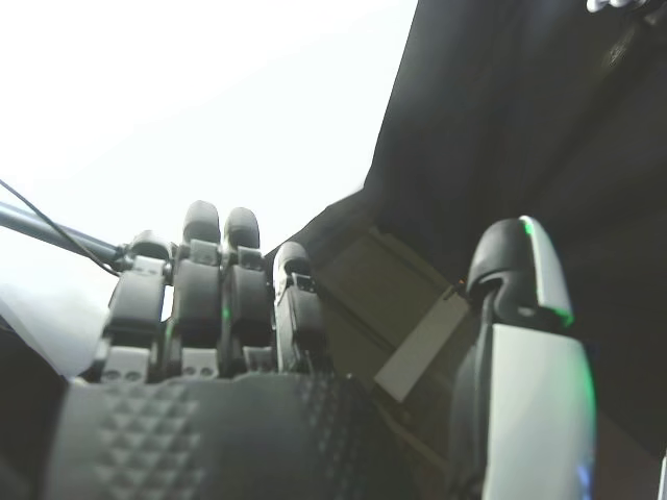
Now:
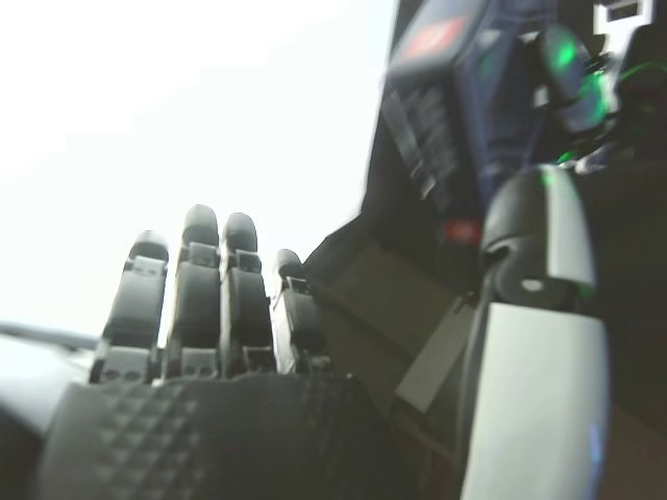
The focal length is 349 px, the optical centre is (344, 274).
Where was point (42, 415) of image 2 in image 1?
[34, 326]
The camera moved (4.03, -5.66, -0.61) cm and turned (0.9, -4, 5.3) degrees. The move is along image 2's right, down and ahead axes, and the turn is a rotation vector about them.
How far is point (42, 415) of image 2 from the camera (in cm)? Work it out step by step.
In image 1: (34, 326)
Lens distortion: too large to triangulate
Depth by eye ≈ 30.2 cm
